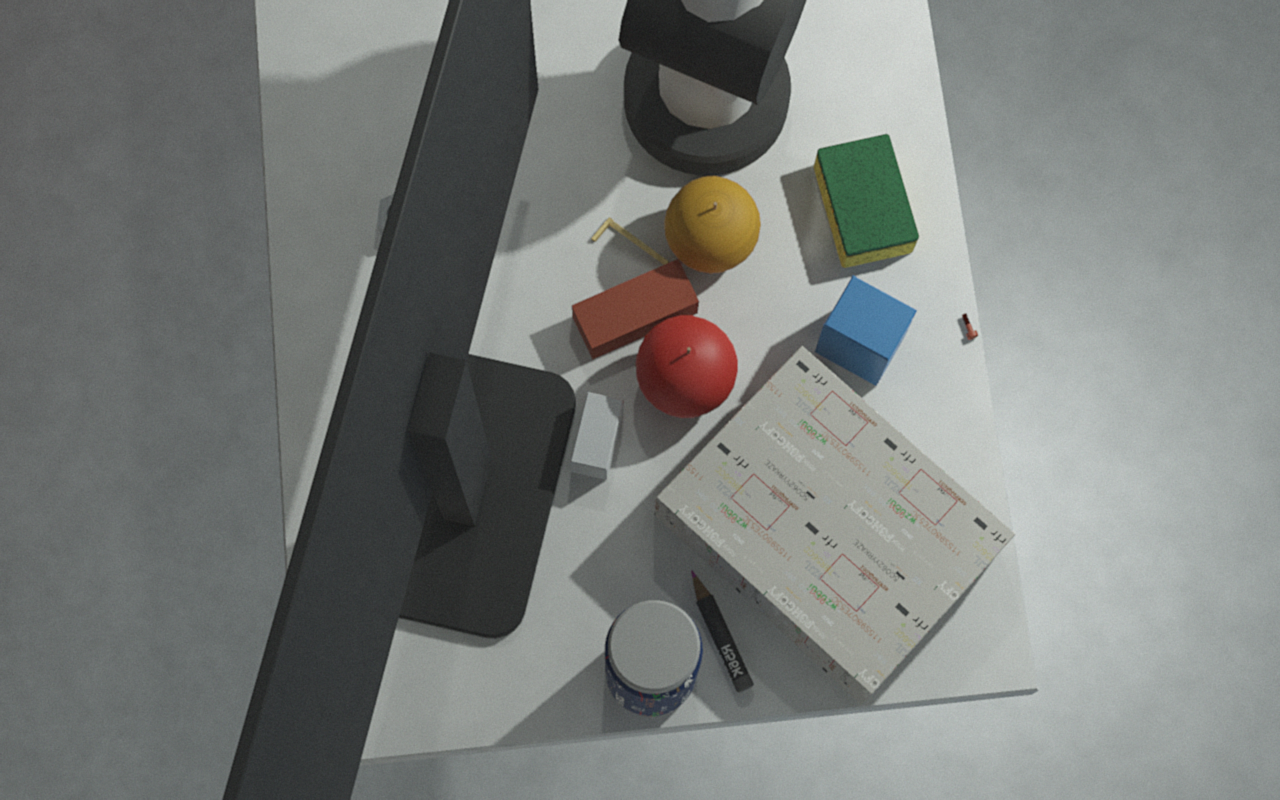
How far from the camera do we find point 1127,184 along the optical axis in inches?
101.29

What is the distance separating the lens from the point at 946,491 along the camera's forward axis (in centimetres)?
146.7

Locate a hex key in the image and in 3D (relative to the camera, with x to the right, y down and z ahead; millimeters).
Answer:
[629, 237], at (-9, -134, 1583)

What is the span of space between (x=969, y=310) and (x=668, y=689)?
1.421ft

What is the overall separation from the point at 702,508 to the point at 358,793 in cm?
104.2

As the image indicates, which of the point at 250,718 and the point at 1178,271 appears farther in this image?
the point at 1178,271

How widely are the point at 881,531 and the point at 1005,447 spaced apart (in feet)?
3.46

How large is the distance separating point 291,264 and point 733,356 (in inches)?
14.78

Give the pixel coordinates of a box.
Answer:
(831, 524)

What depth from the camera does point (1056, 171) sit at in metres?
2.58

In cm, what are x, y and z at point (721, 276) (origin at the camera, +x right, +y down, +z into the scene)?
(6.7, -10.2, 157.9)

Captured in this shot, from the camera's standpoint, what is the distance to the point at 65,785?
234.0cm

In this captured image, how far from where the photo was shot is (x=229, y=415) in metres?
2.47

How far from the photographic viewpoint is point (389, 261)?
42.24 inches

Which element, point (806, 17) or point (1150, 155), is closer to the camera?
point (806, 17)

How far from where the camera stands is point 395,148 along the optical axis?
160.7 centimetres

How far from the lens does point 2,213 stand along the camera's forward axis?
2.54m

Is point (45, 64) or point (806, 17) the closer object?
point (806, 17)

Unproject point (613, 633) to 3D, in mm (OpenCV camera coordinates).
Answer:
(-19, 166, 1363)
